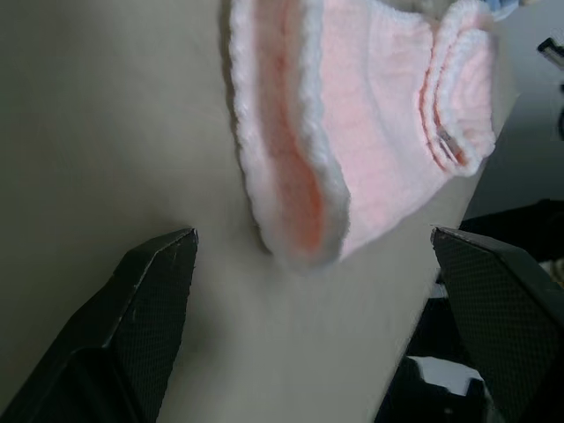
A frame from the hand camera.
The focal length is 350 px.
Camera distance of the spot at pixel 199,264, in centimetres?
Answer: 9.7 cm
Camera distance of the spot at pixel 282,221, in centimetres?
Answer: 11.6 cm
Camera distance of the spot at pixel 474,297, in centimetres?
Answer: 7.9 cm
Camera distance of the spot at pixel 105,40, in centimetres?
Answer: 8.1 cm
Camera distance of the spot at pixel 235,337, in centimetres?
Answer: 10.4 cm
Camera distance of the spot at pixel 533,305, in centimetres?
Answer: 6.1 cm
